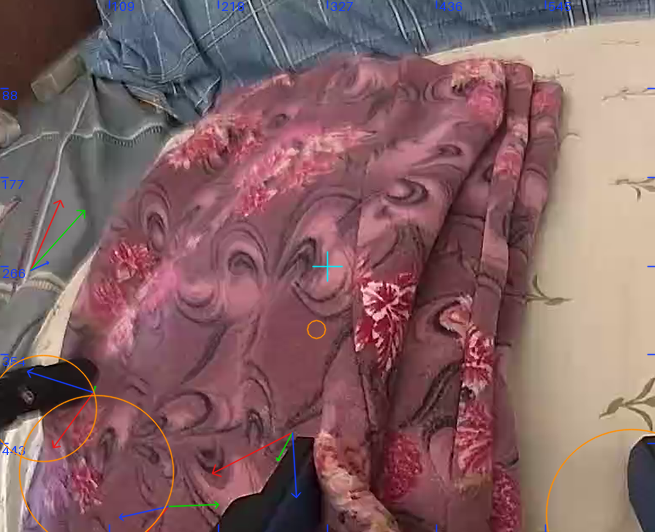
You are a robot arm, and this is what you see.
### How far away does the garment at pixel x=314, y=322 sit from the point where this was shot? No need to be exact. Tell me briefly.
Estimated at 13 centimeters.

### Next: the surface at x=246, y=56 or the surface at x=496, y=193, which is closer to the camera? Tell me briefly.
The surface at x=496, y=193, by the look of it.

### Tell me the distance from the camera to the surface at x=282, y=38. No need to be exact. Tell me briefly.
The camera is 51 centimeters from the surface at x=282, y=38.

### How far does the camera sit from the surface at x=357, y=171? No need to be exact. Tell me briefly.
It's about 17 centimeters away.

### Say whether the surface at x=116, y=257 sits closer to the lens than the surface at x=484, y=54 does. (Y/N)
Y

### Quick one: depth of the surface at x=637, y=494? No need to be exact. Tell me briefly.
Its depth is about 8 centimeters.

